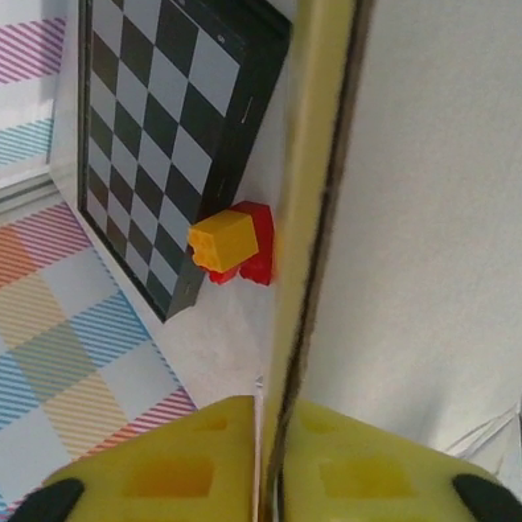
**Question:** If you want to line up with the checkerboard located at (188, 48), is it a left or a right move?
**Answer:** Left, no doubt.

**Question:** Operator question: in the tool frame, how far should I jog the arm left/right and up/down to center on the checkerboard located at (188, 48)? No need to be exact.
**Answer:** Shift 5 centimeters to the left and 3 centimeters up.

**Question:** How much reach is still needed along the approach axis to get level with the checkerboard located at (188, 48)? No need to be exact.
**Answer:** 28 centimeters more.

